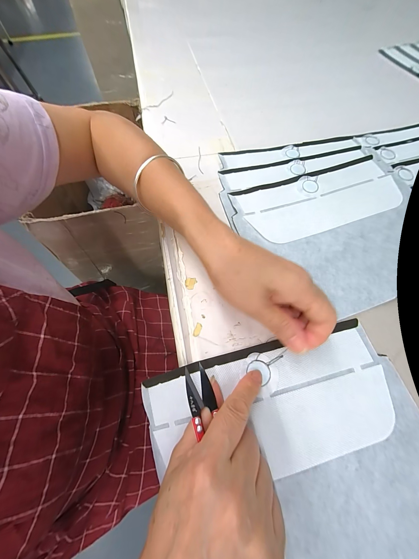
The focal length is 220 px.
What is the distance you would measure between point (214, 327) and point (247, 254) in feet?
0.30

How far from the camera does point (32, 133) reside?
0.20 m

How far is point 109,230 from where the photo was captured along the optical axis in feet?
1.42

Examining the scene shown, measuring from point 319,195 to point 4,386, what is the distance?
1.282 feet

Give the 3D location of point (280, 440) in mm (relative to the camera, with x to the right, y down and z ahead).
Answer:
(58, 133, 182)

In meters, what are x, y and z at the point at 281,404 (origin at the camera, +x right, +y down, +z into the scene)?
(0.063, 0.111, 0.194)

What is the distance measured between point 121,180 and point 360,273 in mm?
294

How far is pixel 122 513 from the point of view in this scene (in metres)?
0.34

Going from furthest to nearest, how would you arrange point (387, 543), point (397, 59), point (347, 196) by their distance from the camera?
point (397, 59) > point (347, 196) > point (387, 543)

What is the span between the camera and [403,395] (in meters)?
0.20

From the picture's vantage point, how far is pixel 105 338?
0.34 m

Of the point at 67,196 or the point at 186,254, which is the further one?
the point at 67,196

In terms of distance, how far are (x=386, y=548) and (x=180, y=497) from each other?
0.502ft

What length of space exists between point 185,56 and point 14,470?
86.9 cm

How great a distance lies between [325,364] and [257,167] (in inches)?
11.05

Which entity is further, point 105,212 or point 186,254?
point 105,212

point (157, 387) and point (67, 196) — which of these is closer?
point (157, 387)

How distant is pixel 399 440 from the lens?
183mm

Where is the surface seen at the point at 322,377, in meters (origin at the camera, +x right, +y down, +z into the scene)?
(0.106, 0.091, 0.205)

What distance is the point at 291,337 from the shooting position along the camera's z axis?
0.600ft

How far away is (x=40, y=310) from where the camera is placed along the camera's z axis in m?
0.21

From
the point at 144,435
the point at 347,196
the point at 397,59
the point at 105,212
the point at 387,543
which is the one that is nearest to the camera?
the point at 387,543

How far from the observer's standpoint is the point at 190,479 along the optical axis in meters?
0.13
